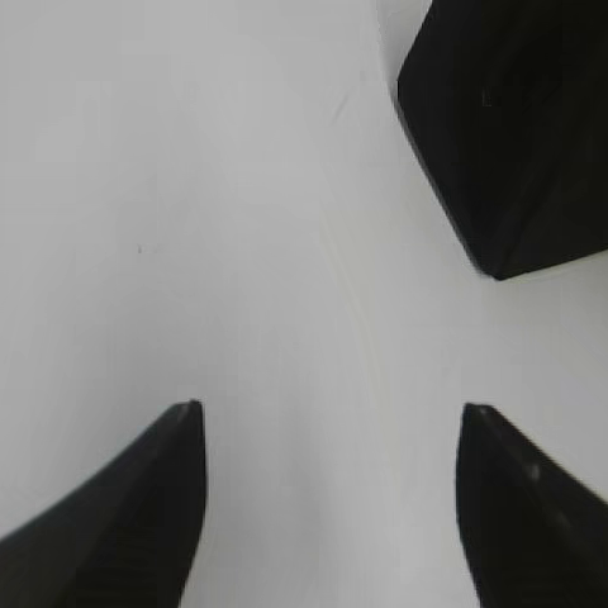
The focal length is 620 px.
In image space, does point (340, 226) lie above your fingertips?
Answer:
yes
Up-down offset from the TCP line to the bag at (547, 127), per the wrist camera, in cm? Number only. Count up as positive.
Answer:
3.6
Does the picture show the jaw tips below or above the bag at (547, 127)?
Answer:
below
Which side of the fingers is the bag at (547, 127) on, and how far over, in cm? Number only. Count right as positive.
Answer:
10.3
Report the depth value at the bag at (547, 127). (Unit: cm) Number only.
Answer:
29.2
